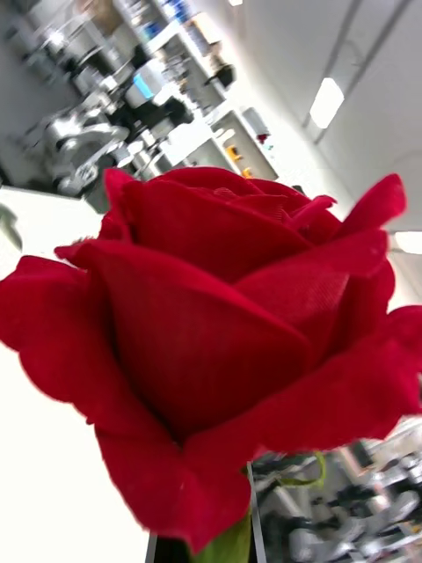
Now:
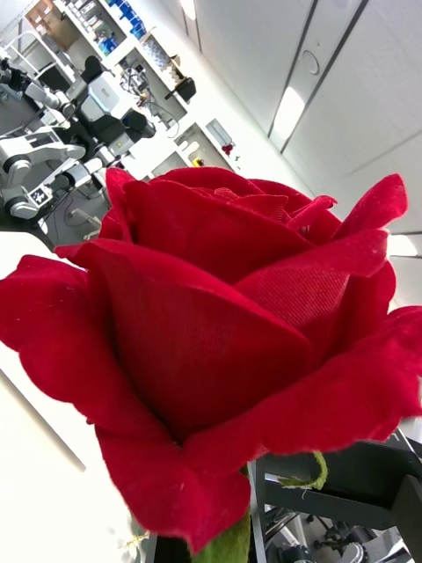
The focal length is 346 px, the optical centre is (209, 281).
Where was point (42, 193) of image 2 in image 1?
[88, 172]
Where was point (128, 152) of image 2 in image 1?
[166, 137]
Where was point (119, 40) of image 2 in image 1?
[162, 25]
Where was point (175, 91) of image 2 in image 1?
[214, 78]
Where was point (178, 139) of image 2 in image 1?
[215, 126]
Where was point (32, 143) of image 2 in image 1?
[82, 125]
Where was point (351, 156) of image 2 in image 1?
[386, 149]
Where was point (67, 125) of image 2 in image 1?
[113, 109]
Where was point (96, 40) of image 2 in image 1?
[140, 25]
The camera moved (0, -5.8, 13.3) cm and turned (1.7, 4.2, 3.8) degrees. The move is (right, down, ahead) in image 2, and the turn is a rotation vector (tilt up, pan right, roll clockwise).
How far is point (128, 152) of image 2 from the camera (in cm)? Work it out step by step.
In image 1: (166, 137)
Lens distortion: small
Without the rotation = (166, 137) rotated by (-1.7, -4.2, -3.8) degrees = (131, 151)
Parallax in x = 131 - 128 = 3 px, too small to triangulate
Depth: about 274.2 cm
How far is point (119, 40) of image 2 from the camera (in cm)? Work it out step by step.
In image 1: (162, 25)
Lens distortion: too large to triangulate
Depth: about 536.7 cm
